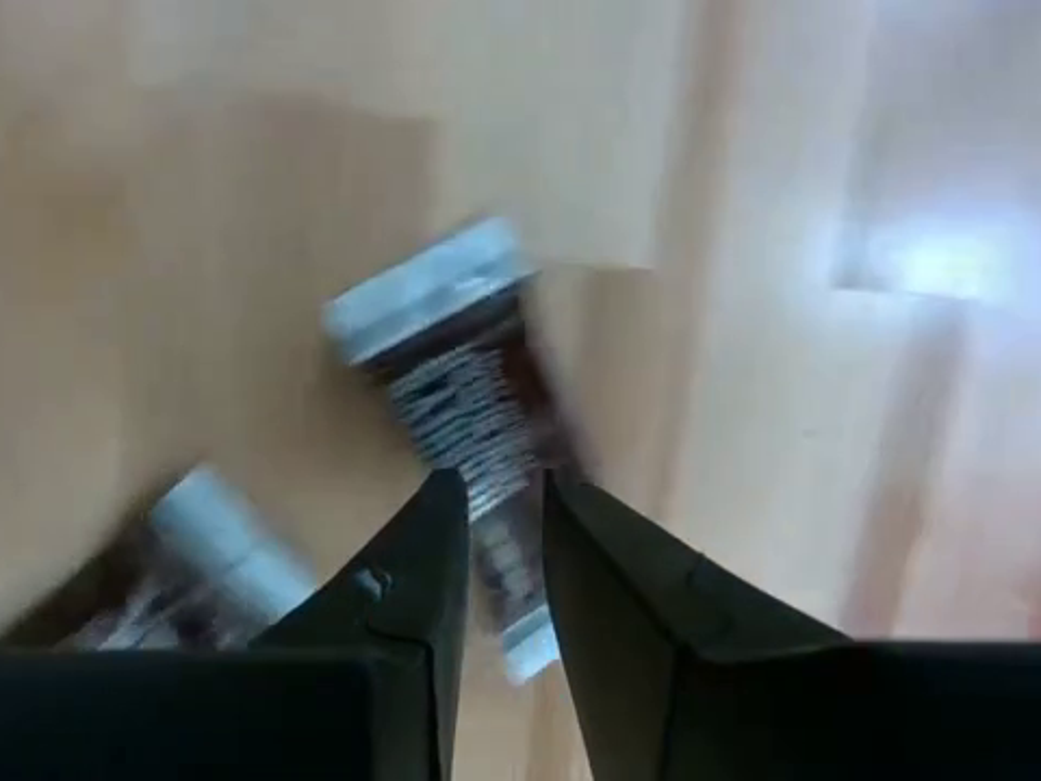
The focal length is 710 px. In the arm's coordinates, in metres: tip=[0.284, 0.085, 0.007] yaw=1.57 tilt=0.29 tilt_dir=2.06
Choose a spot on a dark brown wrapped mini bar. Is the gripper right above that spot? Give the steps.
Dark brown wrapped mini bar: pixel (460, 424)
Going straight down, the gripper lands at: (492, 472)
Gap right in the picture ≈ -0.006 m
Gap up in the picture ≈ 0.009 m
Picture right, in the arm's axes = (cos(yaw), sin(yaw)) = (cos(1.57), sin(1.57)) = (0.001, 1.000)
Picture up, in the arm's axes = (-sin(yaw), cos(yaw)) = (-1.000, 0.001)
Move = gap right * picture right + gap up * picture up = -0.006 * (0.001, 1.000) + 0.009 * (-1.000, 0.001) = (-0.009, -0.006) m
Target = tip + move = (0.284, 0.085) + (-0.009, -0.006) = (0.275, 0.079) m
Length of the move = sqrt((-0.009)^2 + (-0.006)^2) = 0.011 m
Lined up (within 0.02 m)? 0.011 < 0.02, so yes
